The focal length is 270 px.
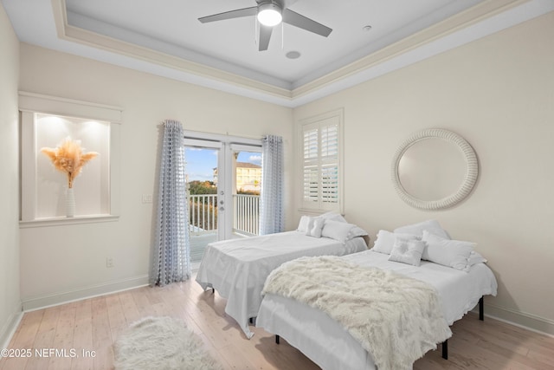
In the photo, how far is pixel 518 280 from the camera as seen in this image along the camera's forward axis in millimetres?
2604

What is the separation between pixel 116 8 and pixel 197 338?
3364mm

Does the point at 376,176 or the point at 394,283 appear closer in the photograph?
the point at 394,283

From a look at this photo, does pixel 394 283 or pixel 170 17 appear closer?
pixel 394 283

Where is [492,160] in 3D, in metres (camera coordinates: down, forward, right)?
(-0.25, 2.77, 2.22)

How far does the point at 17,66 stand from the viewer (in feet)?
9.12

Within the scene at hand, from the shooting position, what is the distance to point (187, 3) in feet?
8.92

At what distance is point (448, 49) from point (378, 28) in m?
0.83

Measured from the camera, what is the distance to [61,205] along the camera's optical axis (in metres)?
3.16

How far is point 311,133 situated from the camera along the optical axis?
486 centimetres

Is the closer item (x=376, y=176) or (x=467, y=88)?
(x=467, y=88)

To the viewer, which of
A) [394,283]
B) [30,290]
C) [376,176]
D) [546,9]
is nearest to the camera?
[394,283]

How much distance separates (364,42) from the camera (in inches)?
138

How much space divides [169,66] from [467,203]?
3.90 meters

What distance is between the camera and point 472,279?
243 centimetres

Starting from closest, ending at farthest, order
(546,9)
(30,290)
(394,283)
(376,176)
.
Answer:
(394,283)
(546,9)
(30,290)
(376,176)

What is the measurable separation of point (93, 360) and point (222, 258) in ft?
4.36

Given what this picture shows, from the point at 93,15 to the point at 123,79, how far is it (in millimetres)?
727

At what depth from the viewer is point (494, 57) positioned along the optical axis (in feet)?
9.02

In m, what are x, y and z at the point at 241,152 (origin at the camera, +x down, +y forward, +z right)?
(-0.56, 4.64, -0.62)

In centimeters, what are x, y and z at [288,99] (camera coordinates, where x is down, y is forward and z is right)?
(-151, 472, 21)

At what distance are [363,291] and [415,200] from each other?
74.8 inches

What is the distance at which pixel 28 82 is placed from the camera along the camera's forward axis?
2.91 m
